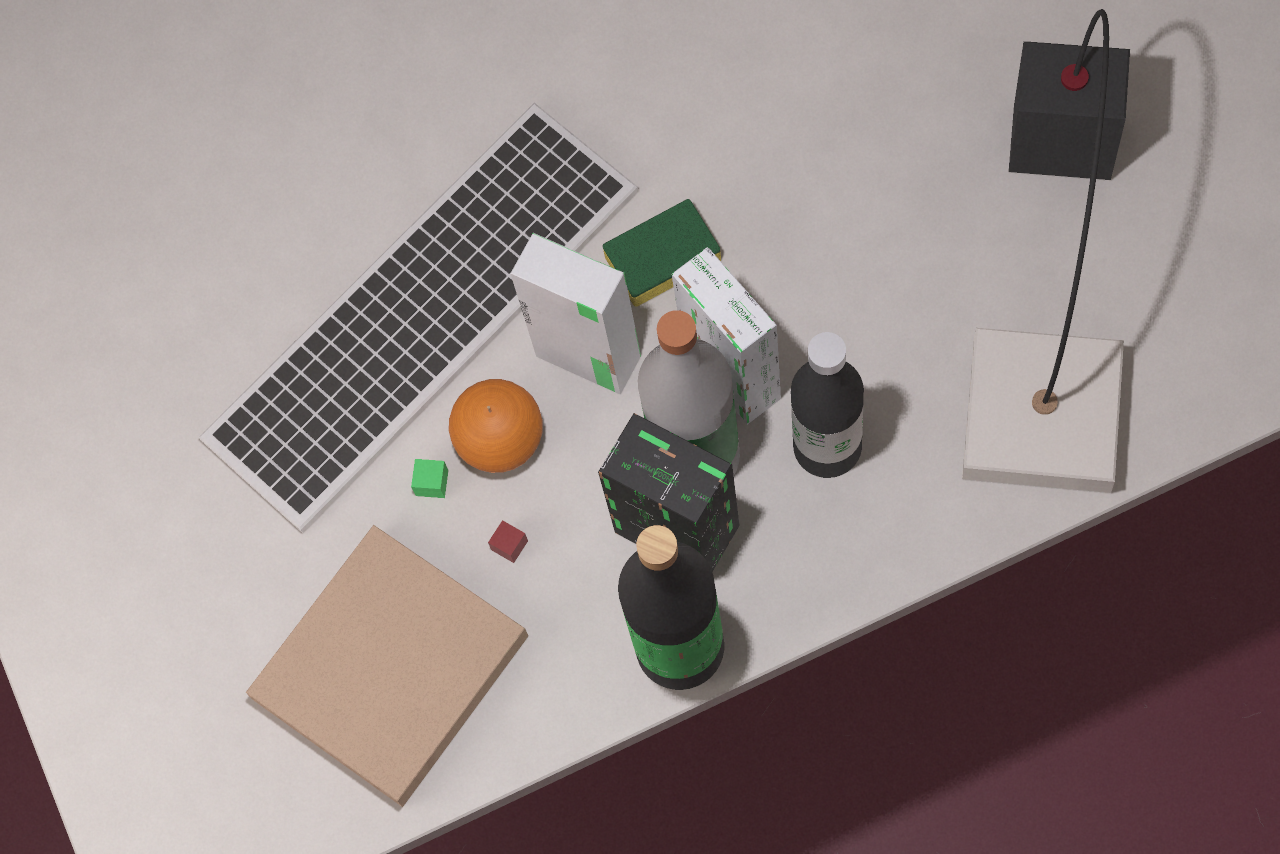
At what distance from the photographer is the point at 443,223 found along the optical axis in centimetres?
227.2

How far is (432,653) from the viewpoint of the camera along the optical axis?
212.8cm

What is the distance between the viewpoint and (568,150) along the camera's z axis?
2288 mm

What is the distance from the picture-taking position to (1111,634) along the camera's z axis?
2.748 m

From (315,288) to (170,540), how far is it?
26.4 centimetres

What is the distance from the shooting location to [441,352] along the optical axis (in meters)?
2.231

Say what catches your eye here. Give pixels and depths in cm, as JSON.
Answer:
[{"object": "cube", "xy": [508, 541], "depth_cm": 216.1}, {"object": "keyboard", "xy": [413, 318], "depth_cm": 224.4}]

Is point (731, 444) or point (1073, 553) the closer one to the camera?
point (731, 444)

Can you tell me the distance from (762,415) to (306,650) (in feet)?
1.460

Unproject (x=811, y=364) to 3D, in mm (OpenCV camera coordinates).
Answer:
(135, -49, 1983)

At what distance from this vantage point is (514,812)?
2.730m

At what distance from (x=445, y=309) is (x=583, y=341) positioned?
172 mm

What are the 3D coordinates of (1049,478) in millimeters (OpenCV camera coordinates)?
(349, 44, 2143)

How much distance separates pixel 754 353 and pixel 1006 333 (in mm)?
252

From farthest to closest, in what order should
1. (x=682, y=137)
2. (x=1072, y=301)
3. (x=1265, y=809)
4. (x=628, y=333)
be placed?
(x=1265, y=809), (x=682, y=137), (x=628, y=333), (x=1072, y=301)

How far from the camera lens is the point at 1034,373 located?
85.25 inches

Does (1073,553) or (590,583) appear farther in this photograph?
(1073,553)

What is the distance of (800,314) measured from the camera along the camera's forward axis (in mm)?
2236
